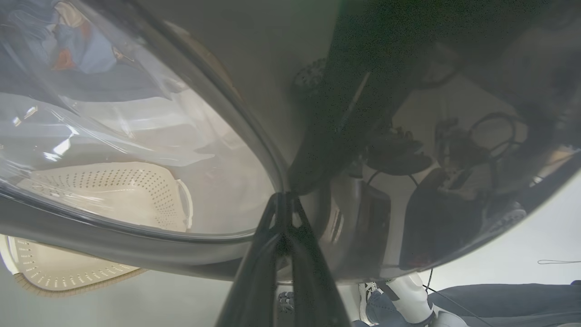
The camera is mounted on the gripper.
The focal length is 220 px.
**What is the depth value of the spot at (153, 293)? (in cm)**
Estimated at 49.8 cm.

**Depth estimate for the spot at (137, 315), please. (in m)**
Roughly 0.463 m.

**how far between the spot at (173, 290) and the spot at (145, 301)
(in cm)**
About 6.1 cm apart.

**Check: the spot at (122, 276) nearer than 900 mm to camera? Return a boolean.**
True

